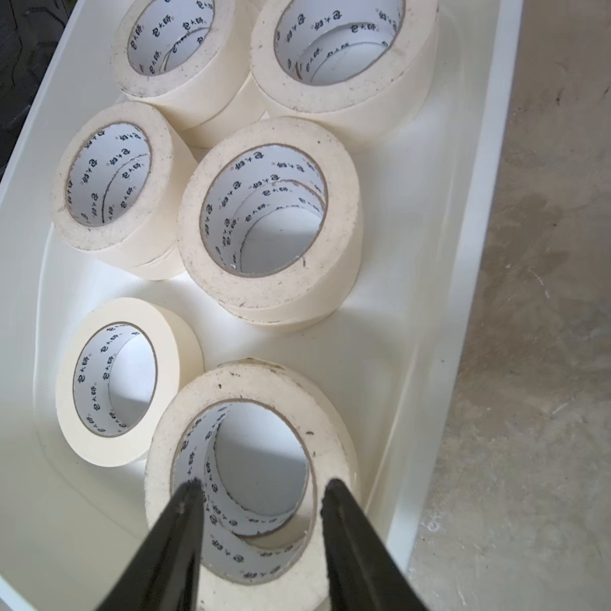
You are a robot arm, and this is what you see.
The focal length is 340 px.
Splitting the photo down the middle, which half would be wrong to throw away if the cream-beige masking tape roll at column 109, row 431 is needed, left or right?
left

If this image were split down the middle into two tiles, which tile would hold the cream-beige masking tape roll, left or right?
left

